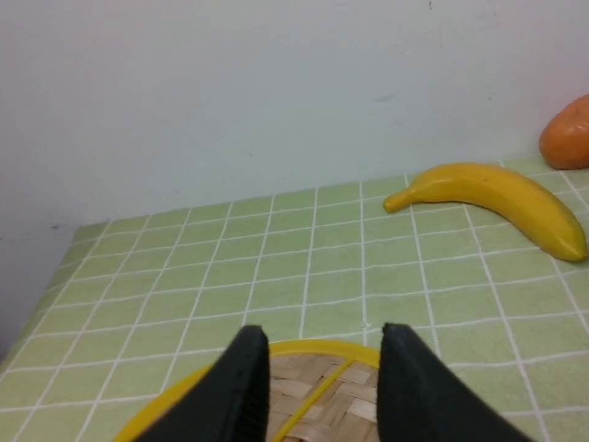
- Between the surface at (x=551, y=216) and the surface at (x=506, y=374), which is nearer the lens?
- The surface at (x=506, y=374)
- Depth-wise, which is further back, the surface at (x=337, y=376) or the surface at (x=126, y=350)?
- The surface at (x=126, y=350)
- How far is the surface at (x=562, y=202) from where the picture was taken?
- 18.2 inches
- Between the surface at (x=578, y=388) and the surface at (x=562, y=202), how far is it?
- 7.9 inches
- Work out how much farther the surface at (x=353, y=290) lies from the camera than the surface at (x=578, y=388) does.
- 4.8 inches
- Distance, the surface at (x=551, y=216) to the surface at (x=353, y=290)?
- 6.2 inches
